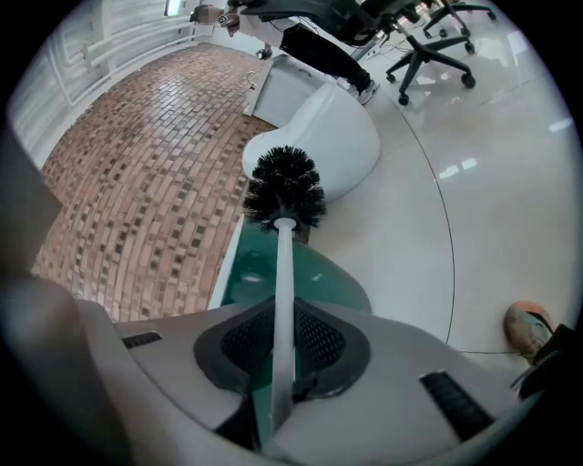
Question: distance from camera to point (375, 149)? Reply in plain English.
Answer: Point (375, 149) sits about 58.1 centimeters away.

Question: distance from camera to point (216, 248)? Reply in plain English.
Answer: Point (216, 248) sits about 73.0 centimeters away.

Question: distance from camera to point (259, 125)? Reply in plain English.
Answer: Point (259, 125) sits about 105.7 centimeters away.

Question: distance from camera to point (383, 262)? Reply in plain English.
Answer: Point (383, 262) sits about 47.7 centimeters away.

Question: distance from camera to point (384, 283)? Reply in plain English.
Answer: Point (384, 283) sits about 43.8 centimeters away.

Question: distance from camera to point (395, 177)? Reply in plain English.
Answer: Point (395, 177) sits about 52.0 centimeters away.

